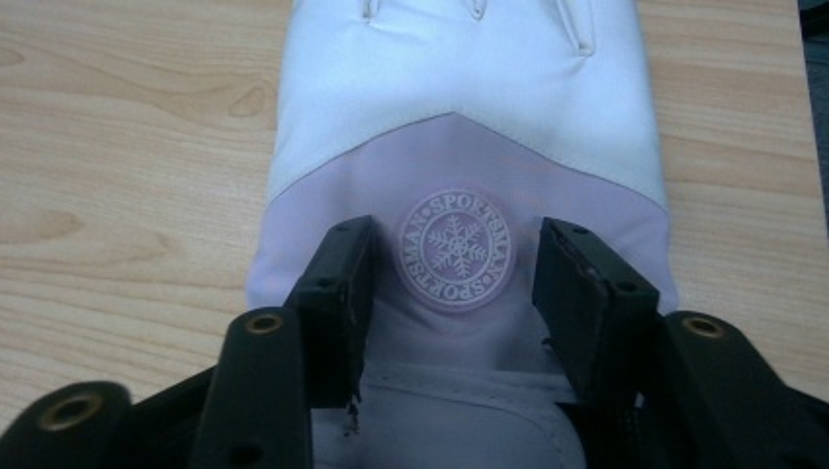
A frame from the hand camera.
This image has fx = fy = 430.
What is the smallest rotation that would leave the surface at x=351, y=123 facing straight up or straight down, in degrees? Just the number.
10

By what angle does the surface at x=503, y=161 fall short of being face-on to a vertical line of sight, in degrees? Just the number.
23

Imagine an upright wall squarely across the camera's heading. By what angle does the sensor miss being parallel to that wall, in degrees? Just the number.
66

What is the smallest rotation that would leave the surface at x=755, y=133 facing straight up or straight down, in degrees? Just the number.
0

